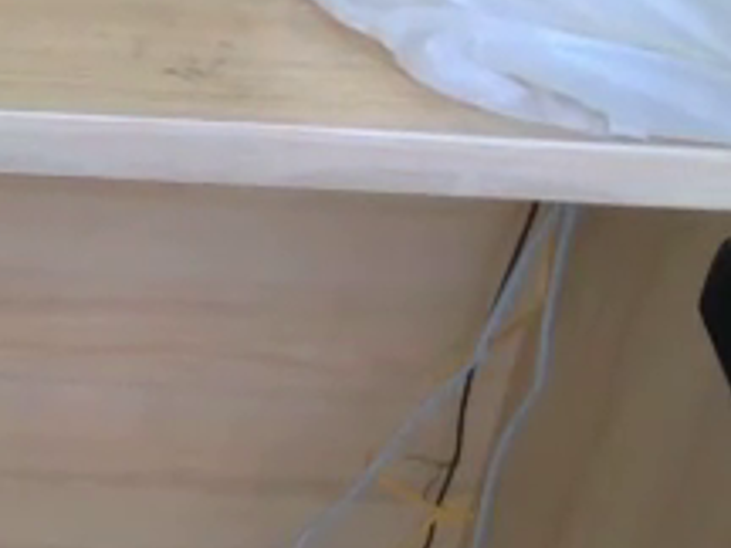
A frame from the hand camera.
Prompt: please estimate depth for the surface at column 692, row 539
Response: 67.3 cm or so.

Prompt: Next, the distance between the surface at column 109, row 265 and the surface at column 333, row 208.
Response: approx 17.9 cm

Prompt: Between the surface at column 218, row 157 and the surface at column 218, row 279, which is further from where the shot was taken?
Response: I think the surface at column 218, row 279.

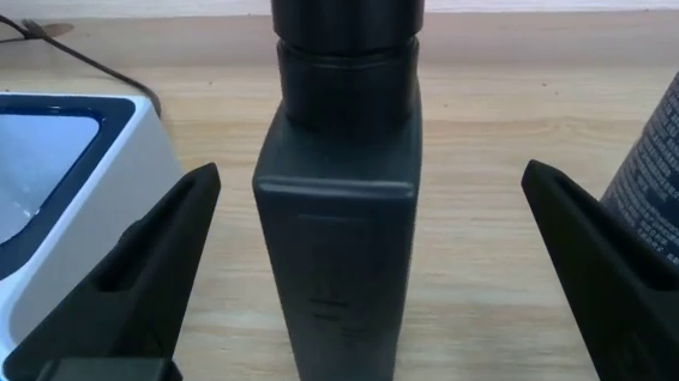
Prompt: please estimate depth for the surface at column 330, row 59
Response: 7.1 cm or so.

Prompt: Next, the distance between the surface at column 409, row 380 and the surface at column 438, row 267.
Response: approx 5.7 cm

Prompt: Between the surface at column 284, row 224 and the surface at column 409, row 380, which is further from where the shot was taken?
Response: I think the surface at column 409, row 380.

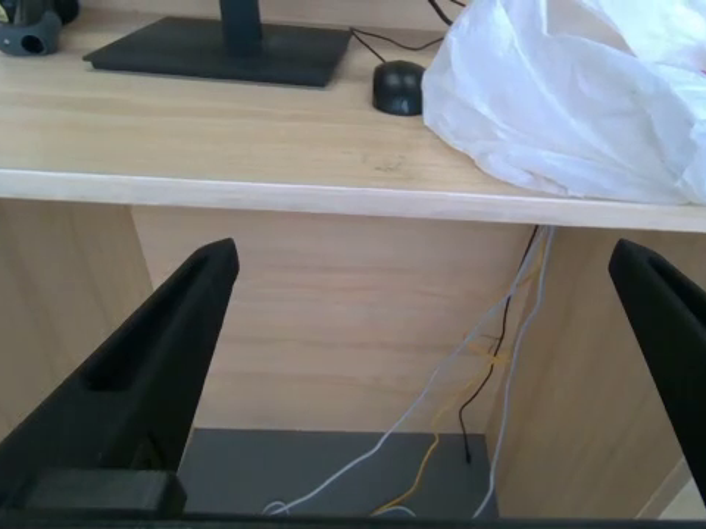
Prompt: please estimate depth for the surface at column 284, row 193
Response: 30.9 cm or so.

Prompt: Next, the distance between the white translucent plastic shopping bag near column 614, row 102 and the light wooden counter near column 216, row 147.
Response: approx 25.8 cm

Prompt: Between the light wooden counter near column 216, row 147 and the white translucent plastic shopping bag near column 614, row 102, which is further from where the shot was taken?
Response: I think the light wooden counter.

